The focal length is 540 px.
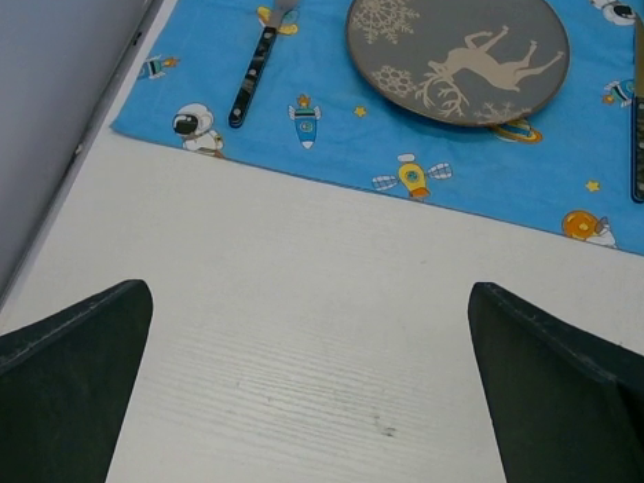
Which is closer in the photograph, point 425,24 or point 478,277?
point 478,277

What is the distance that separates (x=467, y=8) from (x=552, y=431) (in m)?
0.521

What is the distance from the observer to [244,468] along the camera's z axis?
0.354 meters

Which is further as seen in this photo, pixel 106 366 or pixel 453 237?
pixel 453 237

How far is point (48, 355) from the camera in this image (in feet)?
0.319

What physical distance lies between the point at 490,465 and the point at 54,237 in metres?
0.362

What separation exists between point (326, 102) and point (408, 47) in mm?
100

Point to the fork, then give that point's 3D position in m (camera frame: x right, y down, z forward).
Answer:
(260,50), at (-0.057, -0.179, 0.499)

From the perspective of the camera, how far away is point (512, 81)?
0.489m

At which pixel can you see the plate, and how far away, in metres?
(457, 40), 0.515 metres

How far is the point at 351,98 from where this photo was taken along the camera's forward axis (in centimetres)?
48.5

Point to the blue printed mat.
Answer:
[542, 187]

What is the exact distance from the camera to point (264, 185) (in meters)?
0.446

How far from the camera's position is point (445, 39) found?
515 millimetres

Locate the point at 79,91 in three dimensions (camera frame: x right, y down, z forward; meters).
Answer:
(-0.216, -0.134, 0.477)

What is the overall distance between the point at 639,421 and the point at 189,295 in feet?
1.193

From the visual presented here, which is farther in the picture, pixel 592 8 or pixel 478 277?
pixel 592 8

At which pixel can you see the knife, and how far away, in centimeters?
(640, 112), 48.5 centimeters

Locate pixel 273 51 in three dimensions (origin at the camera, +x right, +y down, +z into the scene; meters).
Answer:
(-0.046, -0.181, 0.508)

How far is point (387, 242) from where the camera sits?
42.7 cm

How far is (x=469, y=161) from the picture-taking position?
1.513 ft
